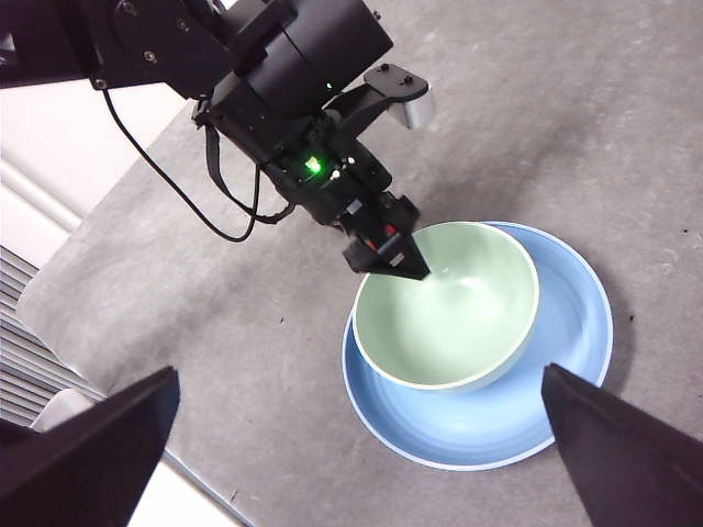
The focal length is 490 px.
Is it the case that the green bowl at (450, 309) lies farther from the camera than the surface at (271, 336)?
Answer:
nope
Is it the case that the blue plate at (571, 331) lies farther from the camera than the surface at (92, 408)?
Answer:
yep
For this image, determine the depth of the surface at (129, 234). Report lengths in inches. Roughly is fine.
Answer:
27 inches, roughly.
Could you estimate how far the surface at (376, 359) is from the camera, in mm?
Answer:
354 millimeters from the camera.
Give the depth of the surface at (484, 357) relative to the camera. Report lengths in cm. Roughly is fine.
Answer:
Around 37 centimeters.
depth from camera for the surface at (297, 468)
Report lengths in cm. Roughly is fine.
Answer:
Close to 39 centimeters.
